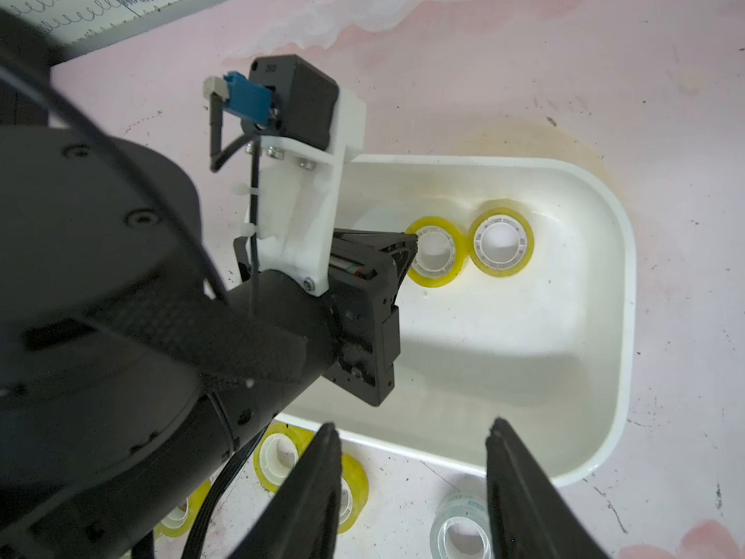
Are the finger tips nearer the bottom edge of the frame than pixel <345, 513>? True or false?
False.
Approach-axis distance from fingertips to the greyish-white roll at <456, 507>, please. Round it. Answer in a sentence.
To be level with the greyish-white roll at <456, 507>, the gripper must still advance 3 in.
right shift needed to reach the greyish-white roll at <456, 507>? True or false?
True
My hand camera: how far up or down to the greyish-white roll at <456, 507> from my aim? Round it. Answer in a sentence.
Looking through the wrist camera, the vertical separation between the gripper's forward line and the greyish-white roll at <456, 507> is 7 in down.
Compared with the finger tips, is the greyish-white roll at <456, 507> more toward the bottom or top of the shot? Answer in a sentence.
The greyish-white roll at <456, 507> is closer to the bottom edge than the finger tips.
